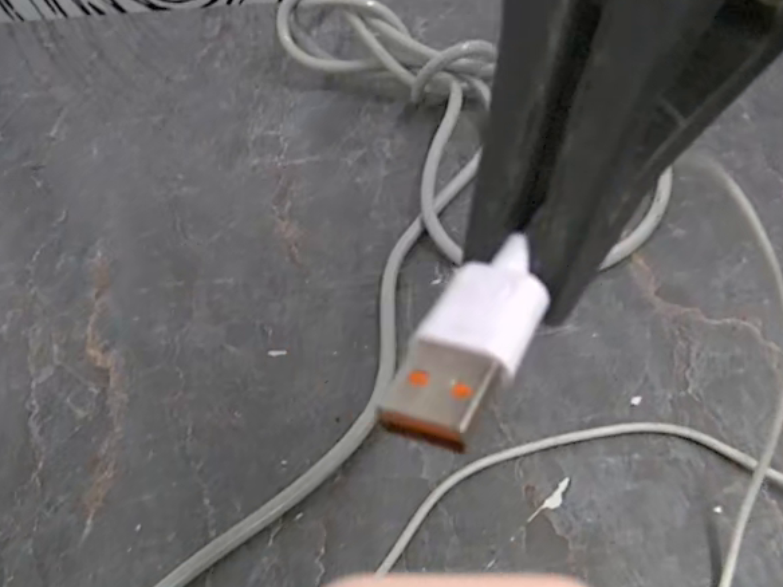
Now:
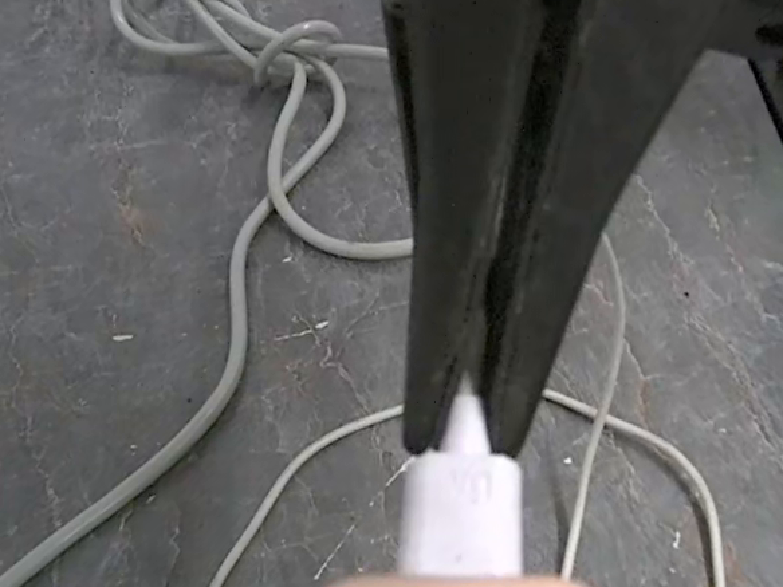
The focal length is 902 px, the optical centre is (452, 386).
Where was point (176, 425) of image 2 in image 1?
[325, 444]
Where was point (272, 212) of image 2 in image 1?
[424, 232]
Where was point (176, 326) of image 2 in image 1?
[328, 344]
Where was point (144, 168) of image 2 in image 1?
[302, 183]
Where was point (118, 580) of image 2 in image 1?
out of view
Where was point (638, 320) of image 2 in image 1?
out of view
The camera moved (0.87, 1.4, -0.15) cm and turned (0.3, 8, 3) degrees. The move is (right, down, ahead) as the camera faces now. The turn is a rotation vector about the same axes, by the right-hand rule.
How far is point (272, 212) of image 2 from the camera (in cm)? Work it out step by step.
Match in image 1: (424, 232)
Lens distortion: small, but non-square pixels can throw off triangulation
Depth by eye ≈ 45.1 cm
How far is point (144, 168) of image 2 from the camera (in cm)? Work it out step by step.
Match in image 1: (302, 183)
Lens distortion: small, but non-square pixels can throw off triangulation
Depth by eye ≈ 48.6 cm
